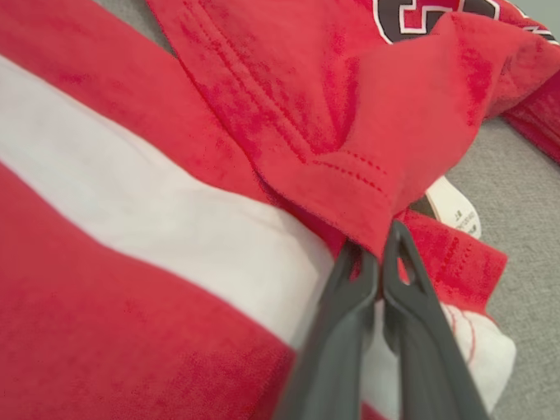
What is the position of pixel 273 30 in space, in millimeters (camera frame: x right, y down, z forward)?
(-2, -62, 141)

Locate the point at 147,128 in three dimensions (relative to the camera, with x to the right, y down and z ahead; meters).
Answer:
(-0.036, -0.023, 0.122)

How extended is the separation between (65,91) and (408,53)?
0.115 meters

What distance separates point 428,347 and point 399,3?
0.566 feet

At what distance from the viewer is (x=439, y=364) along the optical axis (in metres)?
0.064

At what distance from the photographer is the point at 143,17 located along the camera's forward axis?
0.154m

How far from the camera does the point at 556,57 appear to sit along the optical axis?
7.23 inches

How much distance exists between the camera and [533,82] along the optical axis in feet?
0.628

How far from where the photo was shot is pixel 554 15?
2.263 feet

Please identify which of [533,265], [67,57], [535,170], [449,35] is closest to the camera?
[67,57]

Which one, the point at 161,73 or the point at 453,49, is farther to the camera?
the point at 453,49

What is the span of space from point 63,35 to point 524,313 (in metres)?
0.174

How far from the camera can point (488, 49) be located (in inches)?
6.75

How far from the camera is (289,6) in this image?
0.151 metres

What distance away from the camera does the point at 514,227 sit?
0.158 m

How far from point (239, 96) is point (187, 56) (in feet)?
0.076

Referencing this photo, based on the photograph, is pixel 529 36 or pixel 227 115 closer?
pixel 227 115

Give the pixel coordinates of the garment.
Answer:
(361, 168)
